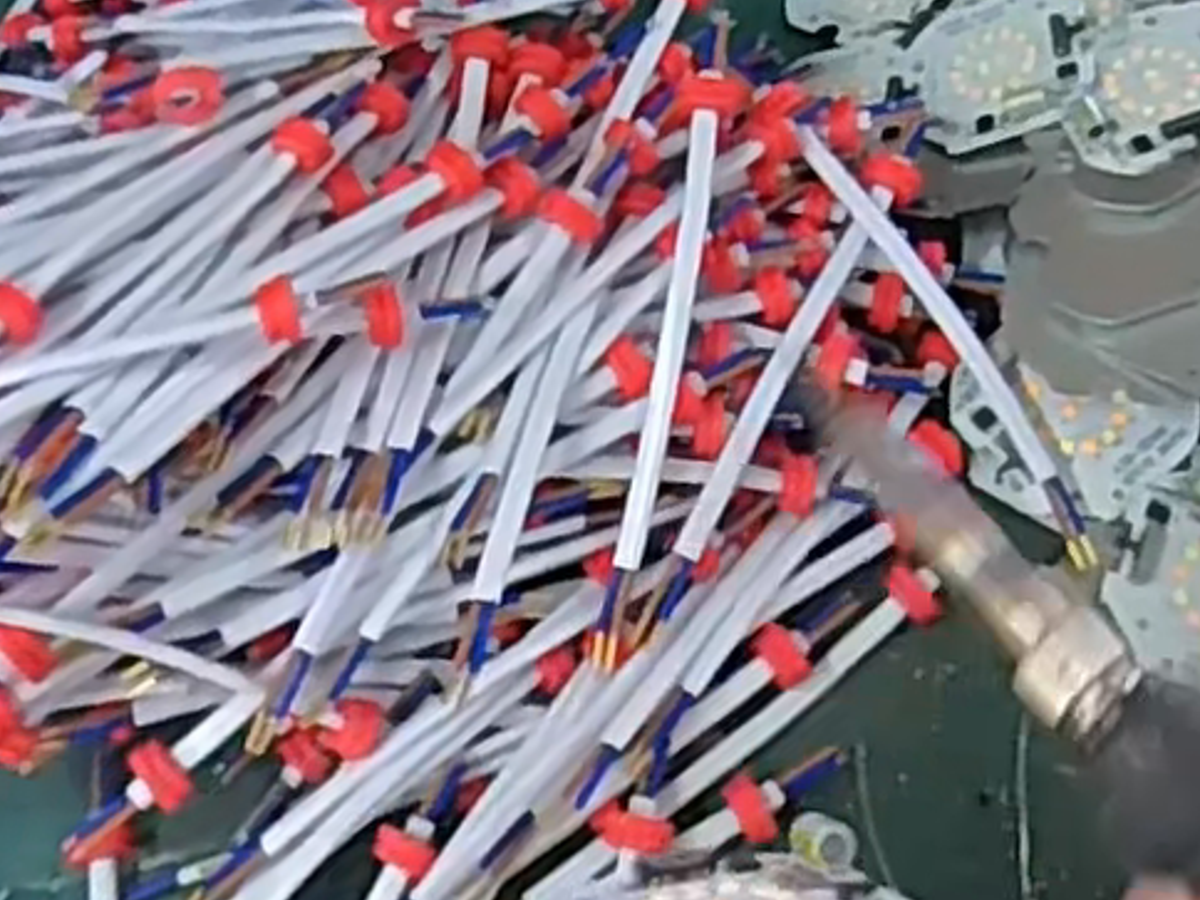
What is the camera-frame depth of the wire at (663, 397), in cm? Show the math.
Edges: (705, 70), (607, 661)
Actual size across the line of sight ≈ 12.6 cm
Apparent size = √((705 - 607)² + (661 - 70)²) = 599 px
Focal length ≈ 1570 px
Distance = focal length · actual size / apparent size = 1570 · 12.6 / 599 = 33.0 cm
